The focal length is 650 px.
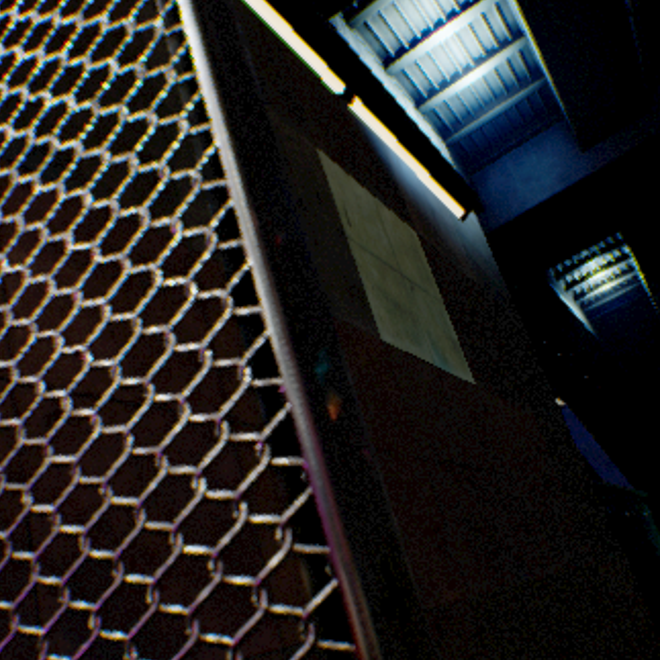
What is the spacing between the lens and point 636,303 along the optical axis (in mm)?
34387

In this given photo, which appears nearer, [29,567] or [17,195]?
[29,567]

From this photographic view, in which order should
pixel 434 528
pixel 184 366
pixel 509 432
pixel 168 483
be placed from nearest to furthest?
pixel 168 483 → pixel 184 366 → pixel 434 528 → pixel 509 432

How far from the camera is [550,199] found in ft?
62.1

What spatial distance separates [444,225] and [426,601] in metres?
9.41

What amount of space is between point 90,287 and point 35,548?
1.68 meters

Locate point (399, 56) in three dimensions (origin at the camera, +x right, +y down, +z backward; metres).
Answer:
(1.79, -6.59, -16.14)

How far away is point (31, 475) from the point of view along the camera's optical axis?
10.7 feet

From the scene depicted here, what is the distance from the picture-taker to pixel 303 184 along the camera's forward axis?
7988 mm

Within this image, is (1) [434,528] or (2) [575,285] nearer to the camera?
(1) [434,528]

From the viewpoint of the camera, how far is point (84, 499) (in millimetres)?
3410

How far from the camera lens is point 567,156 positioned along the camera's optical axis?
1890 cm

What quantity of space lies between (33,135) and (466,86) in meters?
18.0

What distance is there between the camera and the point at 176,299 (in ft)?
15.9

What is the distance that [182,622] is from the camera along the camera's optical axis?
11.4ft

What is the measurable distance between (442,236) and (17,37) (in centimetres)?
925

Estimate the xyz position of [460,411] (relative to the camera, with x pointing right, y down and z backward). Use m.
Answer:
(1.85, 1.14, -8.82)

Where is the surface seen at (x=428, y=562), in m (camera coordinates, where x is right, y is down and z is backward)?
(0.94, 2.19, -5.96)

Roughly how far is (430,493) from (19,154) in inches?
185

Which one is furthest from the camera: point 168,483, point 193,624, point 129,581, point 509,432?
point 509,432

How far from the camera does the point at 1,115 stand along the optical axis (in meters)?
4.35

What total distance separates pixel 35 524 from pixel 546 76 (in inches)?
658

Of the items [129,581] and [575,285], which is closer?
[129,581]
